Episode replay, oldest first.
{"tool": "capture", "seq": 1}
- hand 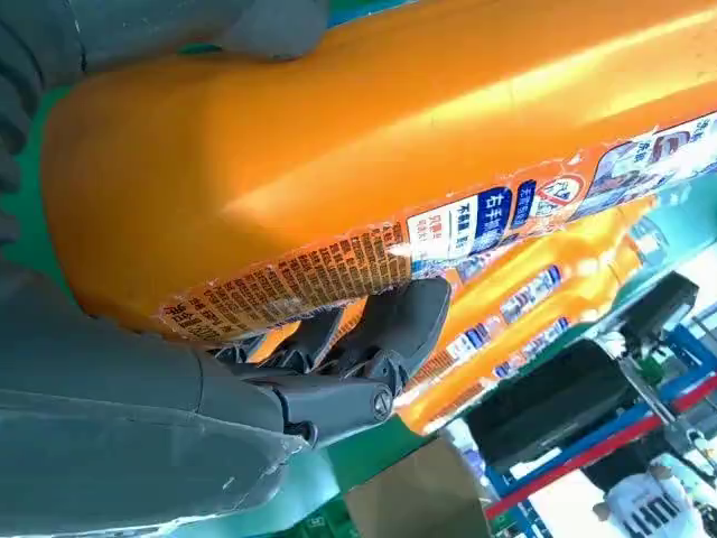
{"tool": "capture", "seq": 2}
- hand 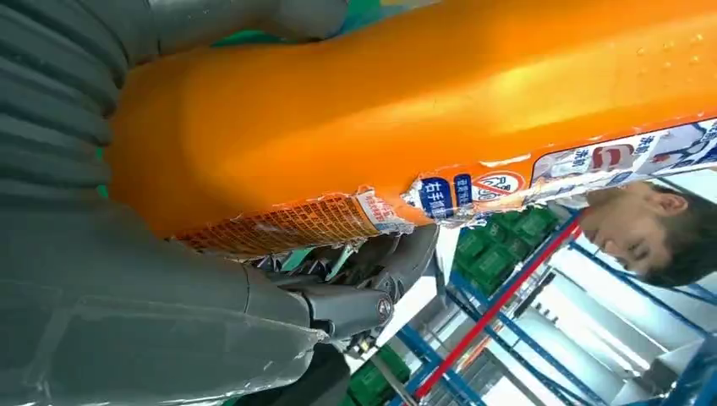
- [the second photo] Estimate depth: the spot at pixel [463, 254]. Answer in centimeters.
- 272.7 cm
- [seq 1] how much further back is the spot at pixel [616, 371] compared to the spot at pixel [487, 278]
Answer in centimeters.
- 44.5 cm
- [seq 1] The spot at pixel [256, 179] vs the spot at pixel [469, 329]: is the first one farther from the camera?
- No
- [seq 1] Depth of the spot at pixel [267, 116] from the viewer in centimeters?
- 10.1 cm
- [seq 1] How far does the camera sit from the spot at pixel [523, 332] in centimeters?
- 44.3 cm
